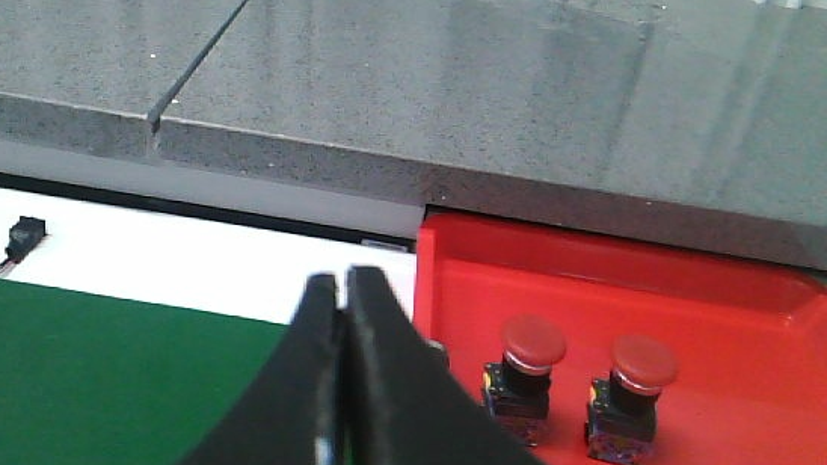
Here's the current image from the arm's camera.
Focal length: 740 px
Compared with the red tray located at (741, 437), is the red button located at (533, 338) on the right or the left in the picture?
(a) left (b) right
(a)
With respect to the picture, does the red tray located at (741, 437) head down or up to reach the red button?
(a) down (b) up
(b)
Please say whether the red button is too wide for gripper fingers that open to 2 centimetres.
(a) No (b) Yes
(b)
